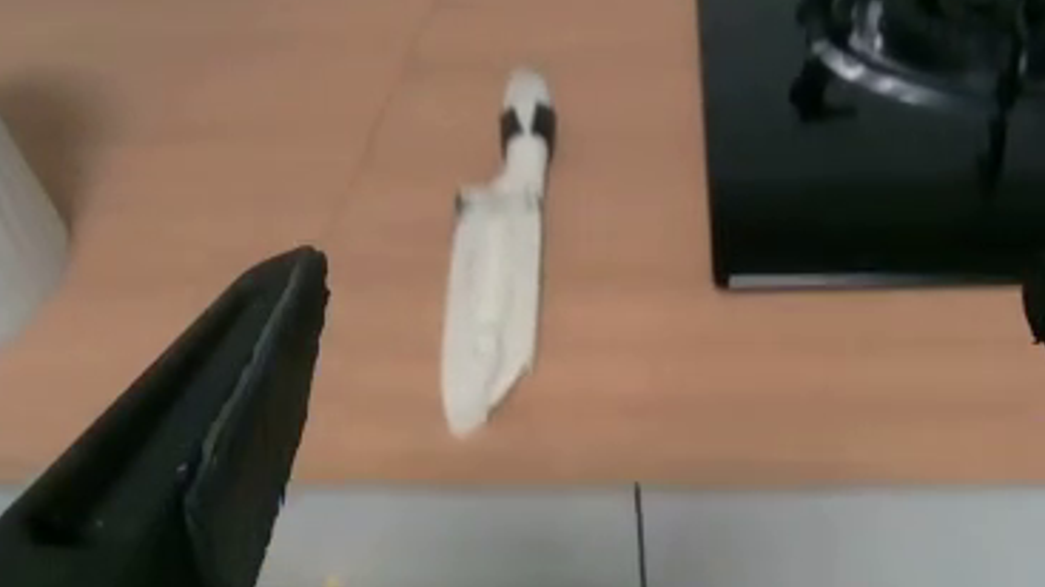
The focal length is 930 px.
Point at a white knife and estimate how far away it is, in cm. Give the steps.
Pixel: (494, 280)
Edges: (454, 248), (539, 256)
Span in pixels = √((539 - 454)² + (256 - 248)²) = 85 px
True span ≈ 4.3 cm
Depth = focal length · true span / span in pixels = 930 · 4.3 / 85 = 47.0 cm
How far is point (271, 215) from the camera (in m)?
0.51
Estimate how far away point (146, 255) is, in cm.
49.7
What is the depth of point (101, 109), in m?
0.59
